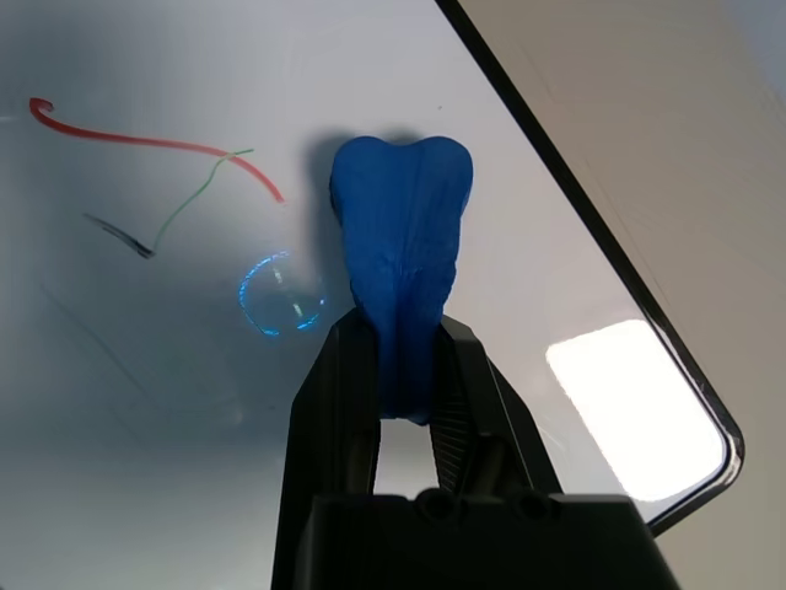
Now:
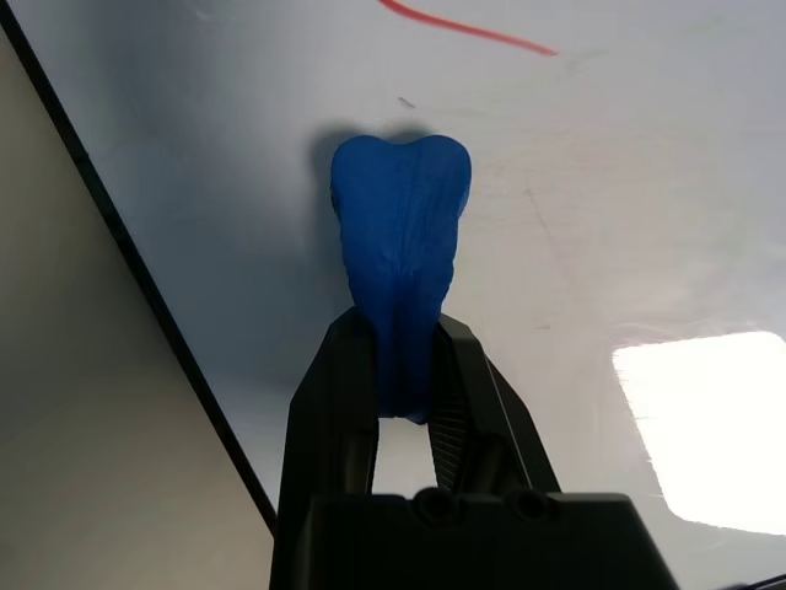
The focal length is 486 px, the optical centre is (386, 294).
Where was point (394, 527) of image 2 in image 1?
on the gripper
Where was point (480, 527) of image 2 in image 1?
on the gripper
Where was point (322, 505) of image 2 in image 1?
on the gripper
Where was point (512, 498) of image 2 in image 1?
on the gripper
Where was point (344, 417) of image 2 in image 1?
on the gripper
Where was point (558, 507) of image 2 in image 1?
on the gripper
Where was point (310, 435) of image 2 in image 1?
on the gripper
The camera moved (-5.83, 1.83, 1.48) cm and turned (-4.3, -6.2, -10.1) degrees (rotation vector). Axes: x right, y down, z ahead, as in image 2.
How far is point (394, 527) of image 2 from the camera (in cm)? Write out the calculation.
Same point in image 1: it moves with the camera, so can't triangulate
Estimated depth ≈ 6.1 cm
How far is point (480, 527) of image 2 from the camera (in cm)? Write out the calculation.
Same point in image 1: it moves with the camera, so can't triangulate
Estimated depth ≈ 6.2 cm
